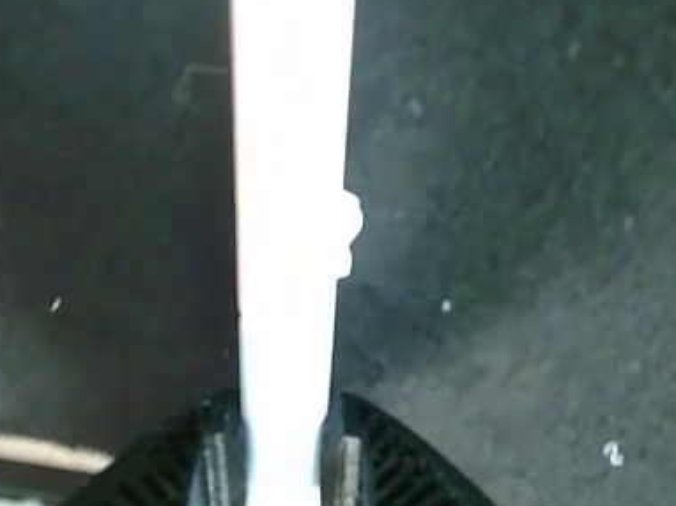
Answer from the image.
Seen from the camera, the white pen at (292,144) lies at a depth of 0.10 m.
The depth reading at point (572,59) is 0.11 m.
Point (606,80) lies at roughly 0.11 m from the camera.
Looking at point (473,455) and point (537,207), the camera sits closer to point (537,207).
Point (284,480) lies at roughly 0.13 m from the camera.
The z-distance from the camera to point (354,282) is 0.14 m.
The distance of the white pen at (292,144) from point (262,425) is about 0.05 m.
